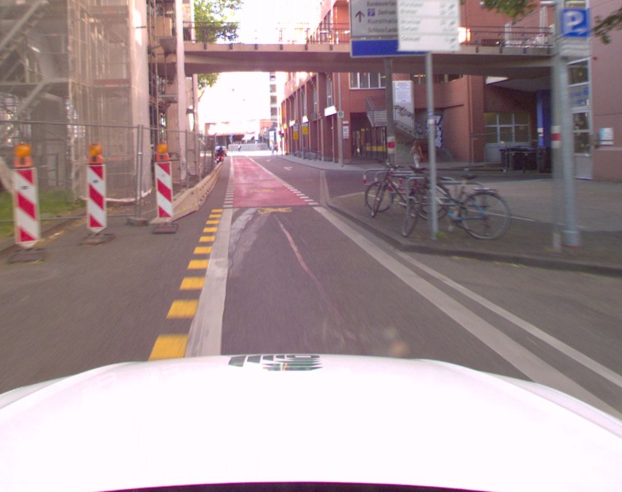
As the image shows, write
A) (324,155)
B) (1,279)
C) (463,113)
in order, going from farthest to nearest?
(324,155), (463,113), (1,279)

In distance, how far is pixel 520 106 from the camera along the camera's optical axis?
34.0 m

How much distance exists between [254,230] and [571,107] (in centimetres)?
1468

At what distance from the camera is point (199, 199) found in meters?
13.8

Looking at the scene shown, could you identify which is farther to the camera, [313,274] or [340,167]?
[340,167]

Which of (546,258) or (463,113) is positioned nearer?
(546,258)

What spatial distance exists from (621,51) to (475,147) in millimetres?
16632

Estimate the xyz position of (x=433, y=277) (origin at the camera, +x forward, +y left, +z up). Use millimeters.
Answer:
(6778, -1396, -330)

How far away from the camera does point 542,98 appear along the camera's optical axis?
32503mm

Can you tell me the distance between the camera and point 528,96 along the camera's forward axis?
3399cm

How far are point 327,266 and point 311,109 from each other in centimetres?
4771

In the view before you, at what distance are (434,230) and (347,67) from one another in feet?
55.0

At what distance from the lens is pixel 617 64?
56.9ft

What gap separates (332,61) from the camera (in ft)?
76.9

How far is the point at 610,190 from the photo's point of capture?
52.9 feet

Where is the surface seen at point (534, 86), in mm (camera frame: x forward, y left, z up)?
(31380, -12471, 8887)

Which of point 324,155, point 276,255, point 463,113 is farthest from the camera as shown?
point 324,155

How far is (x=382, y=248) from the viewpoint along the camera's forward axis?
867 centimetres

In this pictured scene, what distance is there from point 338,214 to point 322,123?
42510 mm

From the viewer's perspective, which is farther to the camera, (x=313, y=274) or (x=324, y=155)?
(x=324, y=155)

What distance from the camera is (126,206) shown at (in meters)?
14.8

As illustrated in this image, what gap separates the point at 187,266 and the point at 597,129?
644 inches

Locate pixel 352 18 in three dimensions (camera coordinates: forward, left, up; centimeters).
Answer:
(1454, -114, 608)
